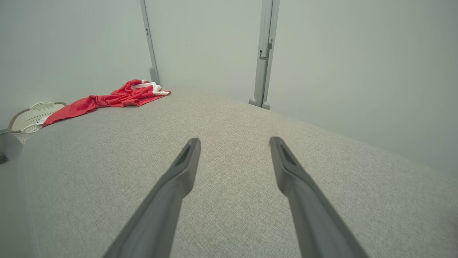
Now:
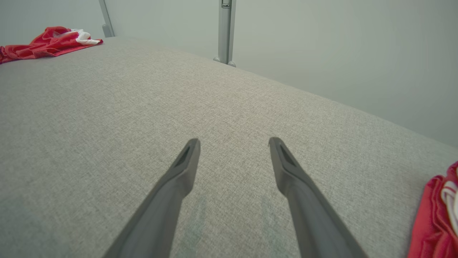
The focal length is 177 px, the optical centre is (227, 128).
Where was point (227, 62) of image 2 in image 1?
[262, 103]
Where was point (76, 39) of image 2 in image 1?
[153, 91]
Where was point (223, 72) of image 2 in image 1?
[278, 123]
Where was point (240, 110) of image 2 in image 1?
[304, 159]
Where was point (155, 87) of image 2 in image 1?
[232, 138]
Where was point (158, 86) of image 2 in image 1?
[234, 137]
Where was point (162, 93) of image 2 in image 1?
[239, 143]
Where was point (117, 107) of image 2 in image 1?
[210, 155]
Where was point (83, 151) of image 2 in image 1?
[200, 191]
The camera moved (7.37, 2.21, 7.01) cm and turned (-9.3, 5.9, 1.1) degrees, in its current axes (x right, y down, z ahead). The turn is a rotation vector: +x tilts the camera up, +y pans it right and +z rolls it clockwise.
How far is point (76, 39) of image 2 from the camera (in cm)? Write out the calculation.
Match in image 1: (153, 91)
Lens distortion: too large to triangulate
Depth ~ 37.7 cm
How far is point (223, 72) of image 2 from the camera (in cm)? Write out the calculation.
Match in image 1: (278, 123)
Lens distortion: small
With the camera's turn undone = (278, 123) rotated by (9.3, -5.9, -1.1) degrees = (259, 93)
Parallax in x = 259 - 223 = 36 px
Pixels from centre = 259 - 227 = 32 px
Depth = (focal length * move right - pixels from centre * move ahead) / parallax = (177 * 7.37 - 32 * 7.01) / 36 = (1304.49 - 224.32) / 36 = 1080.17 / 36 = 30.0 cm
